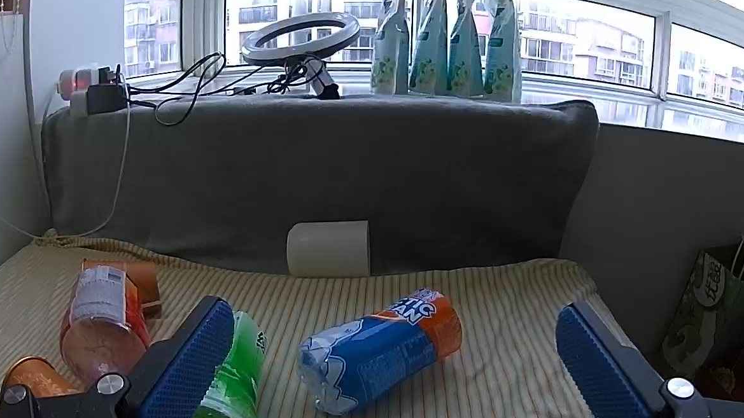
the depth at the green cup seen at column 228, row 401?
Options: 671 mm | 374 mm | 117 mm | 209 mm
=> 209 mm
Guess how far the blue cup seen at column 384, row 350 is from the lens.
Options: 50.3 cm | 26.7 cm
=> 26.7 cm
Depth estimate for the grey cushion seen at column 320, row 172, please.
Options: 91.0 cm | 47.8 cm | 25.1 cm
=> 47.8 cm
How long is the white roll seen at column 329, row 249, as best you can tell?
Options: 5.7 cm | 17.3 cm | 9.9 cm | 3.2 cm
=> 9.9 cm
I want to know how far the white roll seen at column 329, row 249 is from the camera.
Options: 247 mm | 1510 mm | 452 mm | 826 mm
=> 452 mm
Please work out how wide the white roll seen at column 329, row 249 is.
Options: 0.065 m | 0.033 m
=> 0.065 m
